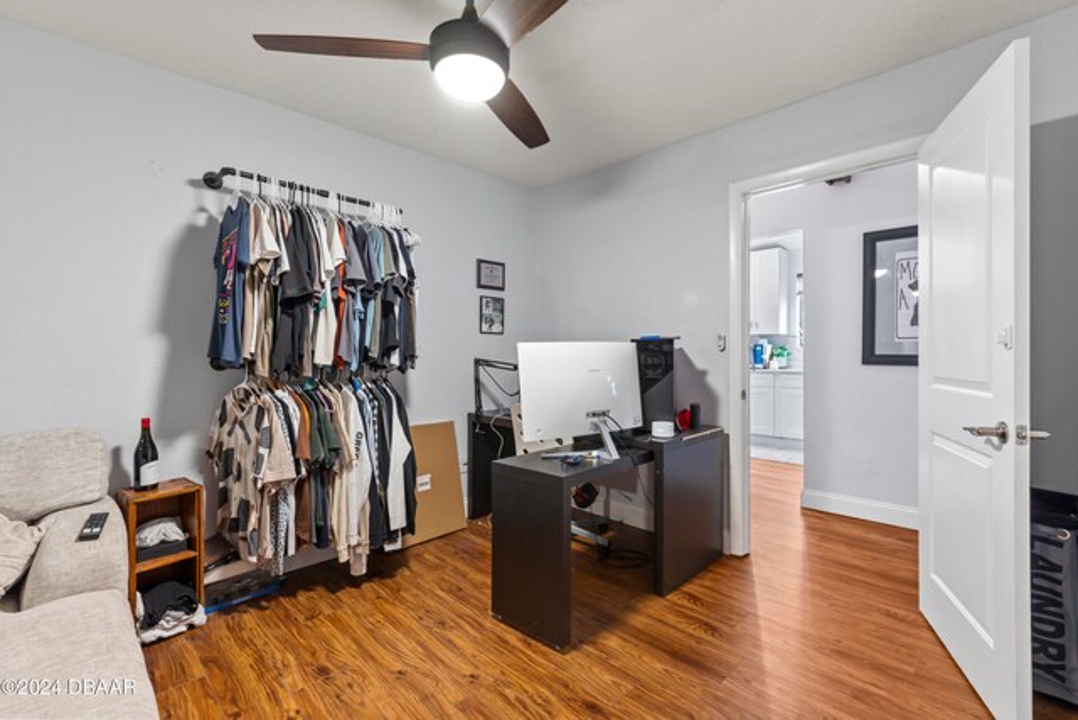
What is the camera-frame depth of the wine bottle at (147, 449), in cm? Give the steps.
Edge pixels: (147, 417), (145, 489)
True size across the line of sight ≈ 31.5 cm
Size in the image = √((147 - 145)² + (489 - 417)²) = 72 px
Focal length ≈ 500 px
Depth = focal length × true size / size in the image = 500 × 31.5 / 72 = 218.8 cm
